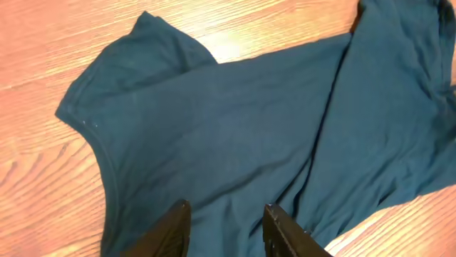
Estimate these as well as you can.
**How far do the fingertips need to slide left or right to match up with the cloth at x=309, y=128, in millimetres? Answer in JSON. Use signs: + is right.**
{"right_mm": 127}

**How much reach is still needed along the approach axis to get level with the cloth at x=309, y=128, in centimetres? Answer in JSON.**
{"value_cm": 25.8}

